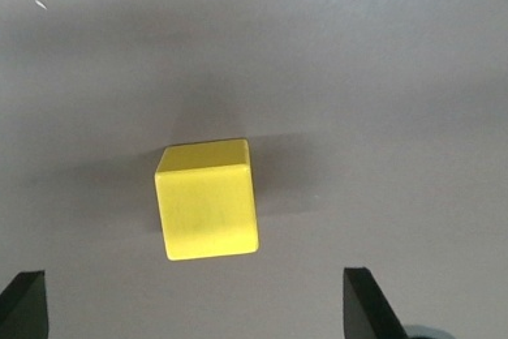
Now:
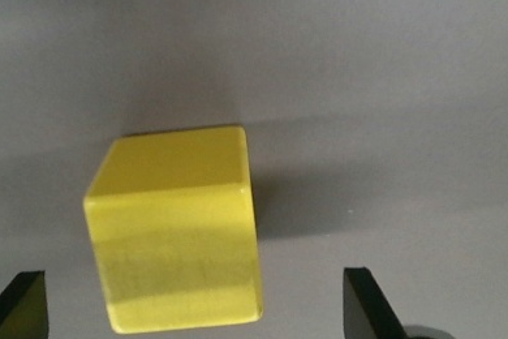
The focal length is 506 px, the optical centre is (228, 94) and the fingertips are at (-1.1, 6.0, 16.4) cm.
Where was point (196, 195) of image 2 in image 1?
[218, 171]
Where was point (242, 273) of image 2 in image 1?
[246, 219]
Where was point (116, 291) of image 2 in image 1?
[170, 231]
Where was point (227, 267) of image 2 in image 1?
[237, 216]
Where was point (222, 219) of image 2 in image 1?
[234, 185]
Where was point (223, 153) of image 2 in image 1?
[234, 151]
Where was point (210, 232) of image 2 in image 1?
[227, 193]
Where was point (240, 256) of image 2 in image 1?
[244, 209]
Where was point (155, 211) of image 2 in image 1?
[195, 181]
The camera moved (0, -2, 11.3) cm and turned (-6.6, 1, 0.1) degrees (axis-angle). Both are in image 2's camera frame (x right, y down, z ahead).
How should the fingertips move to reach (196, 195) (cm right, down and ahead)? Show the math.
Same point in image 1: (218, 171)
Lens distortion: small
Corrected for the turn = (218, 171) rotated by (6.6, -1, -0.1) degrees = (209, 112)
Disparity in y = 112 − 195 = -83 px
Pixels from centre = 112 − 94 = 18 px
Depth = (focal length × move down − pixels from centre × move ahead) ÷ disparity = (506 × (-2) − 18 × 11.3) ÷ (-83) = (-1012 − 203.4) ÷ (-83) = -1215.4 ÷ (-83) = 14.6 cm
Right of the camera = (x − centre x) × depth ÷ focal length = (196 − 228) × 14.6 ÷ 506 = -0.9 cm
Down from the camera = (y − centre y) × depth ÷ focal length = (195 − 94) × 14.6 ÷ 506 = 2.9 cm
From the fingertips = (right, down, depth) − fingertips = (-0.9, 2.9, 14.6) − (-1.1, 6.0, 16.4) = (0.2, -3.1, -1.8) cm
Would closing now pinch that exact spot? no
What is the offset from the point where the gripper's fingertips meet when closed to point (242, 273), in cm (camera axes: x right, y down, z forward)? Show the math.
Same point in image 1: (246, 219)
Lens distortion: small
Corrected for the turn = (246, 219) rotated by (6.6, -1, -0.1) degrees = (237, 159)
Disparity in y = 159 − 273 = -114 px
Pixels from centre = 159 − 94 = 65 px
Depth = (focal length × move down − pixels from centre × move ahead) ÷ disparity = (506 × (-2) − 65 × 11.3) ÷ (-114) = (-1012 − 734.5) ÷ (-114) = -1746.5 ÷ (-114) = 15.3 cm
Right of the camera = (x − centre x) × depth ÷ focal length = (242 − 228) × 15.3 ÷ 506 = 0.4 cm
Down from the camera = (y − centre y) × depth ÷ focal length = (273 − 94) × 15.3 ÷ 506 = 5.4 cm
From the fingertips = (right, down, depth) − fingertips = (0.4, 5.4, 15.3) − (-1.1, 6.0, 16.4) = (1.5, -0.6, -1.1) cm
Would closing now pinch that exact spot? yes
